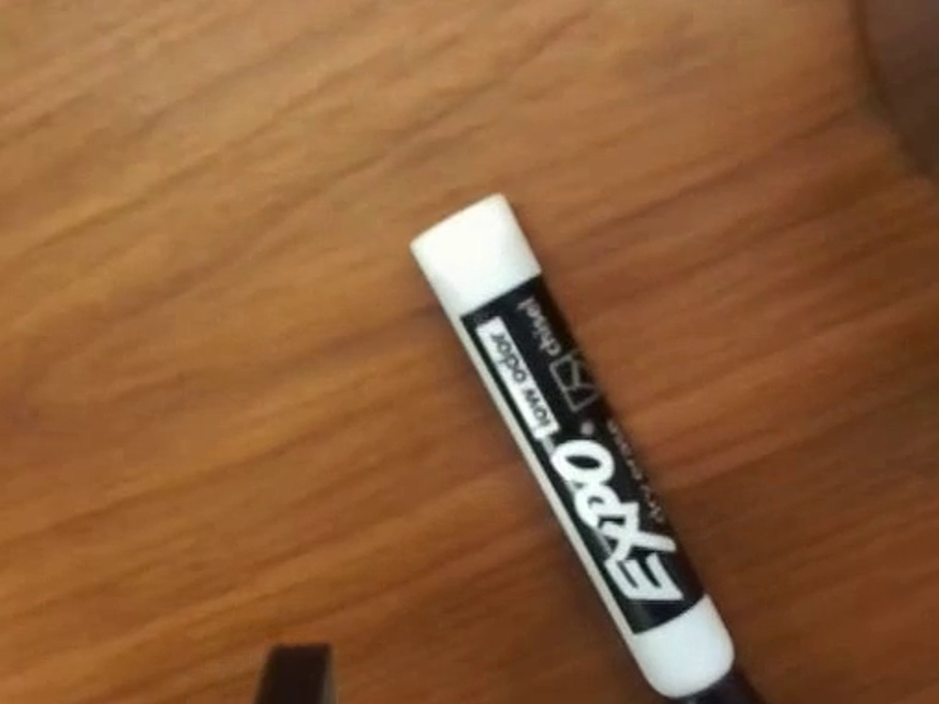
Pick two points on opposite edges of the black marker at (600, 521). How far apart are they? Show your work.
Actual span ≈ 1.6 cm
Edges: (569, 538), (655, 494)
Span in pixels = √((655 − 569)² + (538 − 494)²) = 97 px
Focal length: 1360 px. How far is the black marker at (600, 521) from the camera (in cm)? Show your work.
Distance from the camera = focal length × actual span / span in pixels = 1360 × 1.6 / 97 = 22.4 cm
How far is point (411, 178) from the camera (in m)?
0.241
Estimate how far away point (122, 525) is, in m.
0.258
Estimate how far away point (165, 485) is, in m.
0.256
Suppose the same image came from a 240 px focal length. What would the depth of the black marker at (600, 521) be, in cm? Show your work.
Distance from the camera = focal length × actual span / span in pixels = 240 × 1.6 / 97 = 4.0 cm
